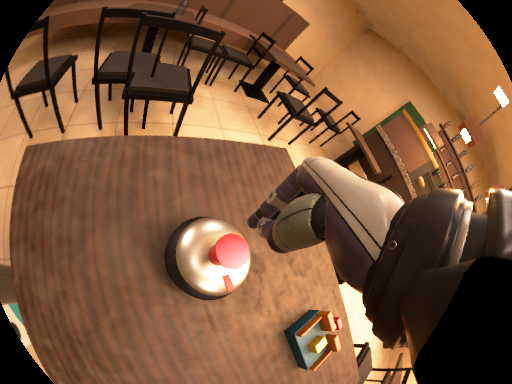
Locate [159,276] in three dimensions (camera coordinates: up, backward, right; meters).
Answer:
(-0.138, -0.218, -0.157)

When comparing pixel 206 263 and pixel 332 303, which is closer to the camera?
pixel 206 263

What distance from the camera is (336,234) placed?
0.062 metres

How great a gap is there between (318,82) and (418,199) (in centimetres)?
683.9

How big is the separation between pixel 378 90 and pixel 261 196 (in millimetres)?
5691

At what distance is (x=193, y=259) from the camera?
0.200 metres

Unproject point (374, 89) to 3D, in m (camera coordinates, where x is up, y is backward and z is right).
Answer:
(3.138, -3.549, 3.628)

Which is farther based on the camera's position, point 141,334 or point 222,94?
point 222,94

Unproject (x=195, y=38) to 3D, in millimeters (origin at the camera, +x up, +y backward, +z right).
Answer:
(1770, -1266, -697)

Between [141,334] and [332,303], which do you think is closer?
[141,334]

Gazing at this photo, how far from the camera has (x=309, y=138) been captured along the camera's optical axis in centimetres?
270.5

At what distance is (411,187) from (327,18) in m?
5.165

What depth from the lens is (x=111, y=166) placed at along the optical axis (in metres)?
0.235

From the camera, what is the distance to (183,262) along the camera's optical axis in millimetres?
192

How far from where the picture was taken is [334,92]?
464.3cm

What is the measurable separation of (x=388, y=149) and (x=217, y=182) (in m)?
2.644

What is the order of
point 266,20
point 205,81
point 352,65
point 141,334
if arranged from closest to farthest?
point 141,334
point 205,81
point 266,20
point 352,65

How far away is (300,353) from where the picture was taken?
0.242m

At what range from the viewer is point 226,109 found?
1.757 m

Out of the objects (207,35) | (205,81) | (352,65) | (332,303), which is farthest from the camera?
(352,65)

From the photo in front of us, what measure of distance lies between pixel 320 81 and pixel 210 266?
679.4 centimetres

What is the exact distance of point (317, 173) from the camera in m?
0.096

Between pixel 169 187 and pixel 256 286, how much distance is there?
263 mm
